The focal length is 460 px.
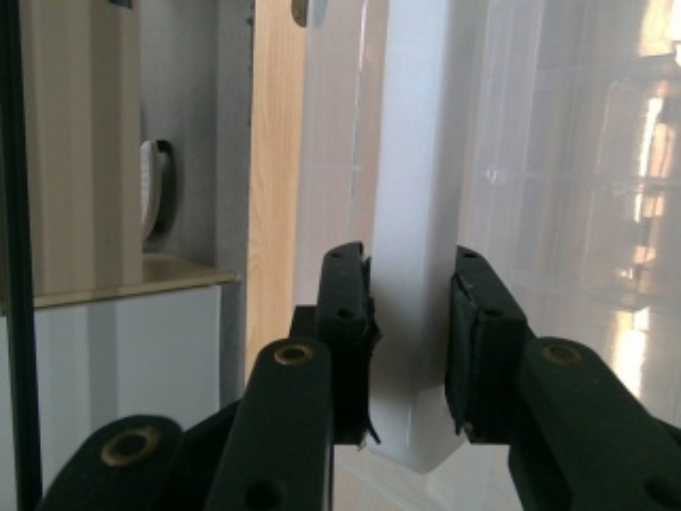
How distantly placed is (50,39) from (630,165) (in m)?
1.365

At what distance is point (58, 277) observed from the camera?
123.4 centimetres

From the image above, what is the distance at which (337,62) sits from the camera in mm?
403

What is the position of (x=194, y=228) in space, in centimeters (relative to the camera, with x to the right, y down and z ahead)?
(-55.8, -10.2, 177.9)

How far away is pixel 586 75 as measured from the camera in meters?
0.267

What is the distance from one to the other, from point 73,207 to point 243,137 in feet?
1.815

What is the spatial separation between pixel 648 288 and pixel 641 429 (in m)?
0.238

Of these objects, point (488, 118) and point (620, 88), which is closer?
point (620, 88)

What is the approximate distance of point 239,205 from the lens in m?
1.563

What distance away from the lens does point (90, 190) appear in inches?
49.76

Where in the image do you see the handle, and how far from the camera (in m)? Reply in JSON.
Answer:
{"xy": [411, 265], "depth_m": 0.092}

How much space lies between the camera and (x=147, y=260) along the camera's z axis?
5.858 ft

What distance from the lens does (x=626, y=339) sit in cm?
26.2

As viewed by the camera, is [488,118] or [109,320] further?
[109,320]

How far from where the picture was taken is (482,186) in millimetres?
319

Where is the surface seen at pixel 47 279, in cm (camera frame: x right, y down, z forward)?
(-76.6, 6.4, 121.6)

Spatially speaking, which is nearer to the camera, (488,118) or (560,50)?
(560,50)

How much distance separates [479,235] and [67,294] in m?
1.252
